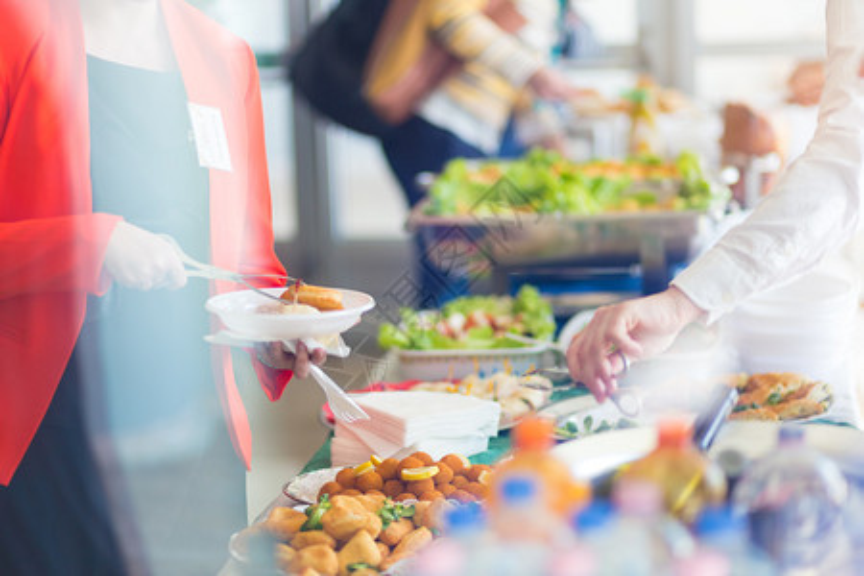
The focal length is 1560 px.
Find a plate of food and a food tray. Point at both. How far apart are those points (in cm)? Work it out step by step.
Plate of food: at (477, 386), depth ≈ 217.9 cm
Food tray: at (573, 235), depth ≈ 306.7 cm
Difference across the image ≈ 32.3 cm
Depth difference = 306.7 - 217.9 = 88.8 cm
Straight-line distance = sqrt(difference across the image^2 + depth difference^2) = sqrt(32.3^2 + 88.8^2) = 94.5 cm
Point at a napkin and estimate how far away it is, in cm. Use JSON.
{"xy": [415, 427], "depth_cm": 187.9}
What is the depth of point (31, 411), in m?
1.741
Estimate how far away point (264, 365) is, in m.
1.781
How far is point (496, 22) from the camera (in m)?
3.859
